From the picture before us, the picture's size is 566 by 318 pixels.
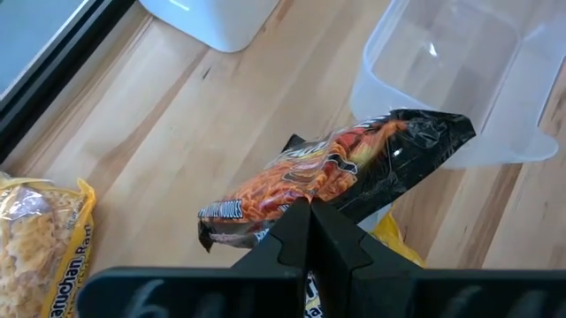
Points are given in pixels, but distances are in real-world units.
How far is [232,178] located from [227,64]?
0.112 meters

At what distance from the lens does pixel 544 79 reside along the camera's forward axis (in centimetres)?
28.0

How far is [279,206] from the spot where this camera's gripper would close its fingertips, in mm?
13

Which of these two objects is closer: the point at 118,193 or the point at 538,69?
the point at 118,193

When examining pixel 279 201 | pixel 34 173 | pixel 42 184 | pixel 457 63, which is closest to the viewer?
pixel 279 201

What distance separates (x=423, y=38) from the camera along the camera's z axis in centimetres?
28.6

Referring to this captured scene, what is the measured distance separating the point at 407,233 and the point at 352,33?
0.199 metres

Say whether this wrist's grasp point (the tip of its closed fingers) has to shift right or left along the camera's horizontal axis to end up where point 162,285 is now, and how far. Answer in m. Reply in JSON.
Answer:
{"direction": "left", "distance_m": 0.025}

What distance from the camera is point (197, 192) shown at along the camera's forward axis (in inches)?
9.81

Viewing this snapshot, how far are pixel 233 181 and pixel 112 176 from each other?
107 millimetres

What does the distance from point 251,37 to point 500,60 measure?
24.8 centimetres

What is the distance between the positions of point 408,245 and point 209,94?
22.3 centimetres

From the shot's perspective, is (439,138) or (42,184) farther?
(42,184)

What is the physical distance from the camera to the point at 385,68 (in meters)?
0.278

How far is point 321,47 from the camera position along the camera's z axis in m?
0.282

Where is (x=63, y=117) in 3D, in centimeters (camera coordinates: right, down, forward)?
(-20.4, -4.1, 26.1)

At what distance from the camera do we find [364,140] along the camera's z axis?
0.110m

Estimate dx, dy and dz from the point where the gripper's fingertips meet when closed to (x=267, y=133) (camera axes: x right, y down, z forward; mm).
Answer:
(-26, -44, 152)

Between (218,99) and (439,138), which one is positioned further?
(218,99)

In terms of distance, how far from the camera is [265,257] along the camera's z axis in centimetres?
6.2

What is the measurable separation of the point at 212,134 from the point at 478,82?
0.854 ft

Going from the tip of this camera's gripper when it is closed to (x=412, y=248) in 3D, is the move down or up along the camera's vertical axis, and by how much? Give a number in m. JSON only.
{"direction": "down", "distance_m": 0.055}

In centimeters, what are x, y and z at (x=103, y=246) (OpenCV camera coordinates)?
(-15.2, 7.1, 23.7)

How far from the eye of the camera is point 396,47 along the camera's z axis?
0.929ft

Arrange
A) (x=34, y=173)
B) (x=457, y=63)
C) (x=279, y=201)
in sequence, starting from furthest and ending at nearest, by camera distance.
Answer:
(x=457, y=63), (x=34, y=173), (x=279, y=201)

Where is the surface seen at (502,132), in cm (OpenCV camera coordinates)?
(20.5, -2.7, 26.7)

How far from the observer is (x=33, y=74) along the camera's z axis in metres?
0.250
